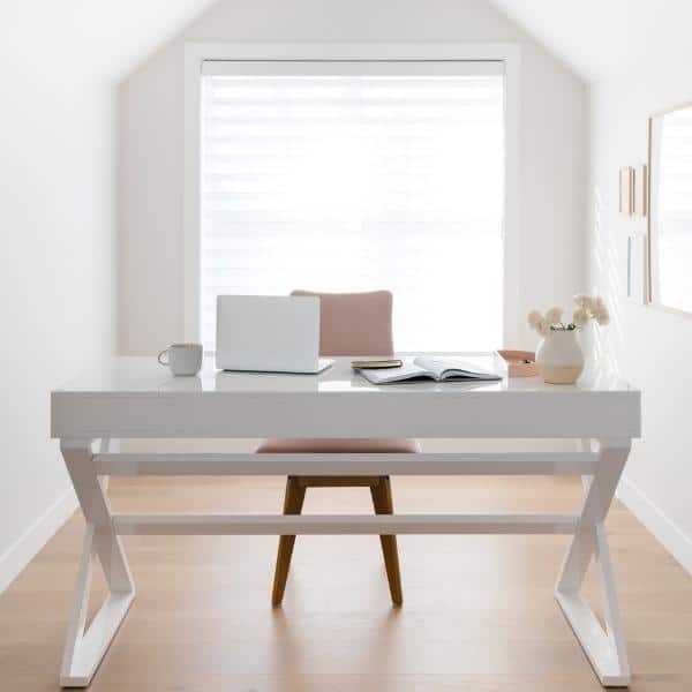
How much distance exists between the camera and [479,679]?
2697 millimetres

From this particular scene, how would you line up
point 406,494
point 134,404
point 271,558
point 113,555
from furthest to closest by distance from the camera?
1. point 406,494
2. point 271,558
3. point 113,555
4. point 134,404

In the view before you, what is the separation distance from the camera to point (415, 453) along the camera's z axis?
2986 millimetres

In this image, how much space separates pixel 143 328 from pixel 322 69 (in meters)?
1.57

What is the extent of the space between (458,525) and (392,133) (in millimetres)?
2884

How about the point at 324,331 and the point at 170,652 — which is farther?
the point at 324,331

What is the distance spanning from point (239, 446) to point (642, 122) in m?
2.49

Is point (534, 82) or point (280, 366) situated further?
point (534, 82)

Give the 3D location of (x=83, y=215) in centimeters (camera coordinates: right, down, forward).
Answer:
(-114, -57, 452)

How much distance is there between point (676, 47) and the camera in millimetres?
3721

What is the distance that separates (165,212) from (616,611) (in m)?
3.26

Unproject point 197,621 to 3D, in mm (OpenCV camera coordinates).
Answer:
(-444, 825, 3115)

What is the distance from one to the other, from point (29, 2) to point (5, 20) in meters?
0.14

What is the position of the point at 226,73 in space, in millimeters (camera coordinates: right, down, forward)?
(-593, -1355, 5164)

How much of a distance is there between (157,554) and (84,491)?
1009 millimetres

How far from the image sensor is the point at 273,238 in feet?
17.3

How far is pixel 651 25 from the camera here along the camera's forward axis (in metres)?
3.86

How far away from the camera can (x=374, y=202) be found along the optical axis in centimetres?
529

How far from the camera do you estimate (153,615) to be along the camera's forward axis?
3158 mm

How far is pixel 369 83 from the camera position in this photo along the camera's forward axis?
17.1 ft

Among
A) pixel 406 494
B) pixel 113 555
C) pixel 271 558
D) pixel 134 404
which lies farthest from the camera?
pixel 406 494

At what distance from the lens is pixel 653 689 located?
2.64 meters
